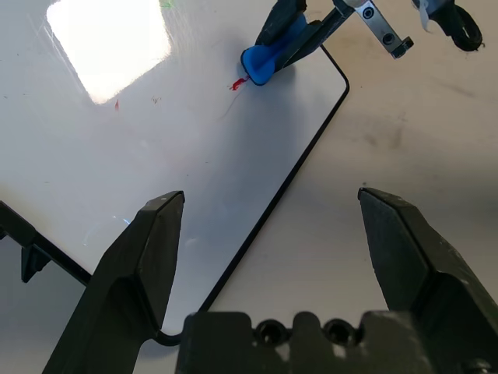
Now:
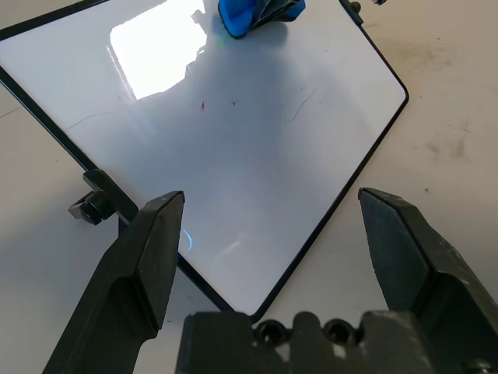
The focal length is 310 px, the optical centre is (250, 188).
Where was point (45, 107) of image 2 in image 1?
out of view
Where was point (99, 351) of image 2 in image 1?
on the gripper
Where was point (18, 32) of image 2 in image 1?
out of view
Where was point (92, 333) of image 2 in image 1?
on the gripper
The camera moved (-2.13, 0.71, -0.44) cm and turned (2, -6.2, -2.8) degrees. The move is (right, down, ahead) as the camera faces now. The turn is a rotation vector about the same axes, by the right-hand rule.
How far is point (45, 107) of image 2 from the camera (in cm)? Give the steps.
In image 1: out of view, so can't triangulate
Estimated depth ≈ 16.9 cm
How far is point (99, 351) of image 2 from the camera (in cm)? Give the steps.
In image 1: it moves with the camera, so can't triangulate
Estimated depth ≈ 6.5 cm
